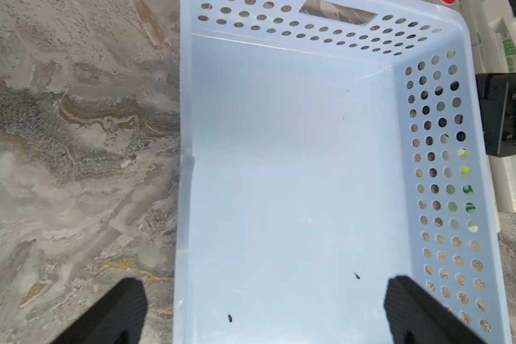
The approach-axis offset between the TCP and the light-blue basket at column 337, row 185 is 15.9 cm.
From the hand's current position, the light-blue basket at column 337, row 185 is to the right.
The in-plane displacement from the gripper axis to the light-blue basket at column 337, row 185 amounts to 6.9 cm to the right and 7.3 cm down.
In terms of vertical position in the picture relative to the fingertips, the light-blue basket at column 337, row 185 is further up.
